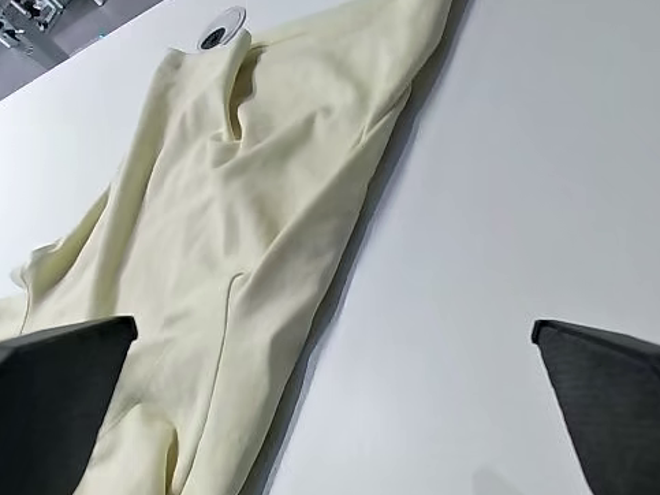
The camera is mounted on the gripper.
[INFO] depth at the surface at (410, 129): 8.9 inches
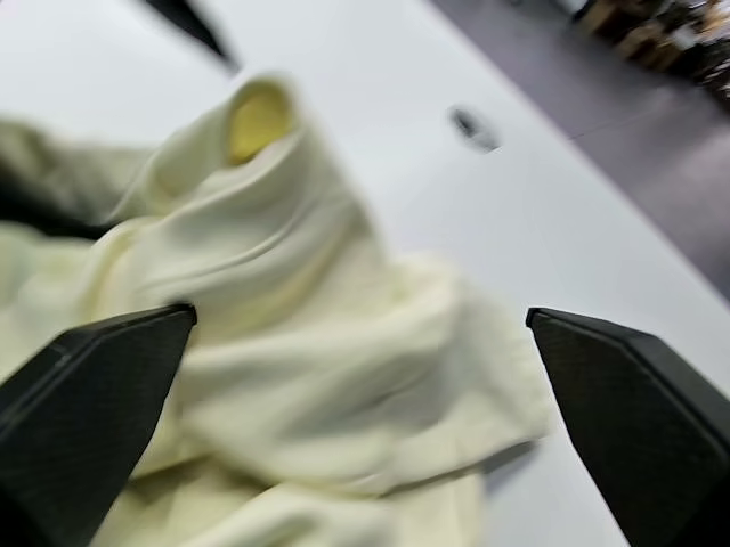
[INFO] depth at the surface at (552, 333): 3.5 inches
